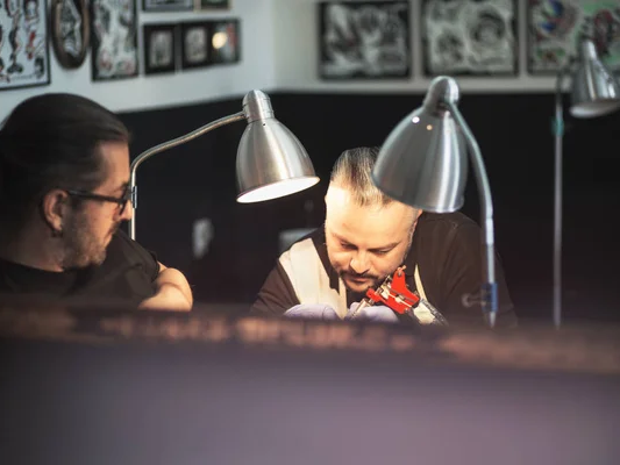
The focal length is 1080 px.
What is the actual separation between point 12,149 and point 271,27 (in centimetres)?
238

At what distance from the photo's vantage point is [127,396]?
1035 millimetres

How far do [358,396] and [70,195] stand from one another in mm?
1681

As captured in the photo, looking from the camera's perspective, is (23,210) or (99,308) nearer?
(99,308)

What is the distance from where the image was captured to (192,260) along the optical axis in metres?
3.25

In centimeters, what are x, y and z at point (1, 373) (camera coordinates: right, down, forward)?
(-31, 14, 109)

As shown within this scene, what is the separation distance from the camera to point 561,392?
0.88 meters

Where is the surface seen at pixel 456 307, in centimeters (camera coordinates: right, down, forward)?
(33, 17, 244)

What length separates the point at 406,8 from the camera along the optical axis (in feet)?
17.8

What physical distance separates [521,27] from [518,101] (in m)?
0.37

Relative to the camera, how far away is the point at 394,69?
536 cm

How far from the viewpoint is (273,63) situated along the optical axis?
15.8ft

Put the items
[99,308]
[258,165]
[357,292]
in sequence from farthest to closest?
[357,292], [258,165], [99,308]

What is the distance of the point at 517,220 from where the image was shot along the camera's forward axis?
5.36 m

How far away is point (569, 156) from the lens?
17.4ft

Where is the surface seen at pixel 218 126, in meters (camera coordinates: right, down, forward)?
(-0.20, -0.24, 2.40)

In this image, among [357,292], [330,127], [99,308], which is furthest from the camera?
[330,127]

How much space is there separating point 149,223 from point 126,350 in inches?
73.9

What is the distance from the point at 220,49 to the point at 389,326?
3.50 m

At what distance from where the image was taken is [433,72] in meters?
5.38

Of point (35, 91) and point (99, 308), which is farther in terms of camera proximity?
point (35, 91)

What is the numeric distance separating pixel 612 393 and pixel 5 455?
64 cm
